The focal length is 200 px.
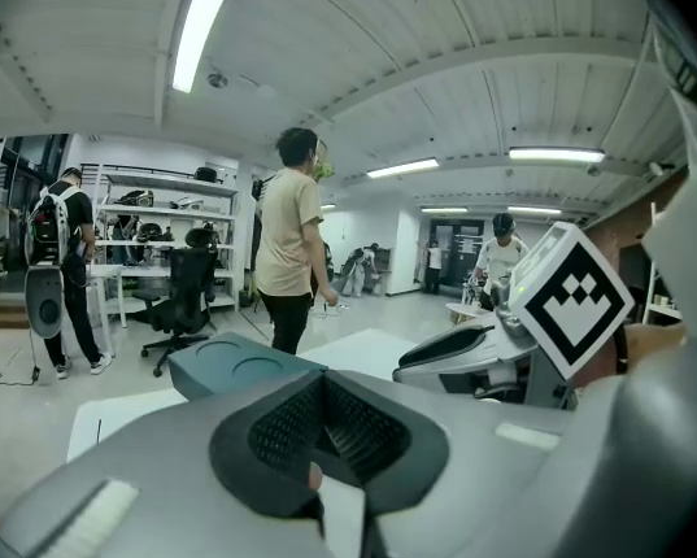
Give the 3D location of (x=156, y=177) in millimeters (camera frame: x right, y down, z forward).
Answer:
(-2285, -1255, 1547)

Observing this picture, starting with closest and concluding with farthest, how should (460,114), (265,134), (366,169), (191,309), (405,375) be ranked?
(405,375), (191,309), (460,114), (265,134), (366,169)

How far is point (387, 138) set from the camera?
8.768 ft

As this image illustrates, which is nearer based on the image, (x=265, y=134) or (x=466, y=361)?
(x=466, y=361)

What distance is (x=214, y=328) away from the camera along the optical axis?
1.980 meters

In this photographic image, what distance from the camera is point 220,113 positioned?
6.154 feet

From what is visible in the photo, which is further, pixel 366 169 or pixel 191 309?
pixel 366 169

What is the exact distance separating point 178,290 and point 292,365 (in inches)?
57.90

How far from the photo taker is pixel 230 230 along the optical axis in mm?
2788

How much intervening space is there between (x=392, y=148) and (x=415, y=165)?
67.4 centimetres

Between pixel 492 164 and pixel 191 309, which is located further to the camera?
pixel 492 164

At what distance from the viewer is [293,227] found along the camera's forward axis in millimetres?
897

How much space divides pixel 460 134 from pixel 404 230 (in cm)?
307.4

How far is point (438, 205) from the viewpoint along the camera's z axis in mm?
5115

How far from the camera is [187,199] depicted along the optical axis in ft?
6.537

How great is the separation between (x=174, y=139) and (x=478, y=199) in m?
6.515

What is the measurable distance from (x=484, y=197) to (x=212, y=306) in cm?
642.6

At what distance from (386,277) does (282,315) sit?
451.2 centimetres

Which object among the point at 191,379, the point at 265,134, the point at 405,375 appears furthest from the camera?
the point at 265,134

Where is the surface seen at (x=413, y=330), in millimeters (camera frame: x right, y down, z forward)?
(1058, 827, 3089)

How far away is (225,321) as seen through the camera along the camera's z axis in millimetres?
2283

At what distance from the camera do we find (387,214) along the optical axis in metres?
5.139

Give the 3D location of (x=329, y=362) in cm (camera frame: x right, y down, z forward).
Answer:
(-4.4, 20.3, 45.1)
